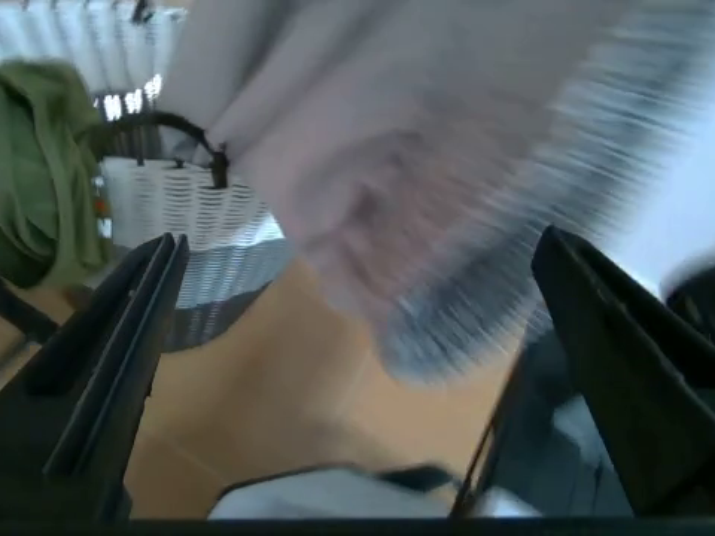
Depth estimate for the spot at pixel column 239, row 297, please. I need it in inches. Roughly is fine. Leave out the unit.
31
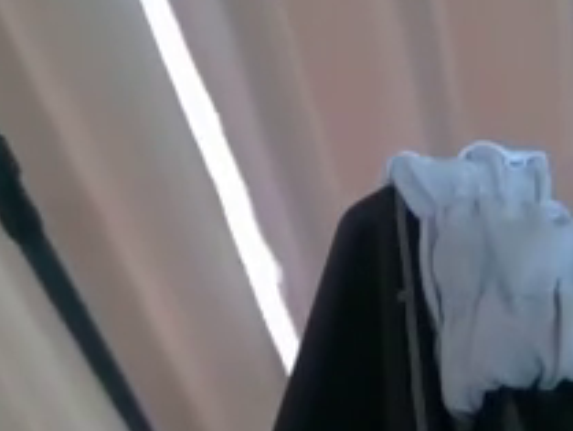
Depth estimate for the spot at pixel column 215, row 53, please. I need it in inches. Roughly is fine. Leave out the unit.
31
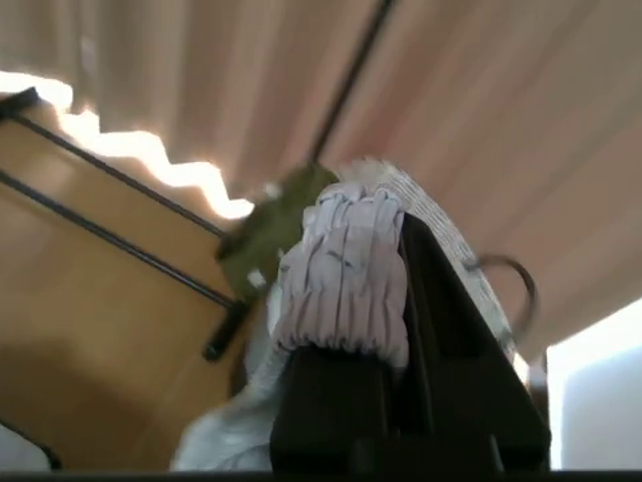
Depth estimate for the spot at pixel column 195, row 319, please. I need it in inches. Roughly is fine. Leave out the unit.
35
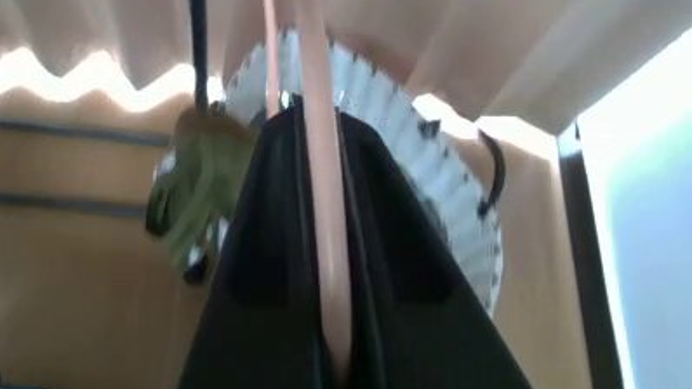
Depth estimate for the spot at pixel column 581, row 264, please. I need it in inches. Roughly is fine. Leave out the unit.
49
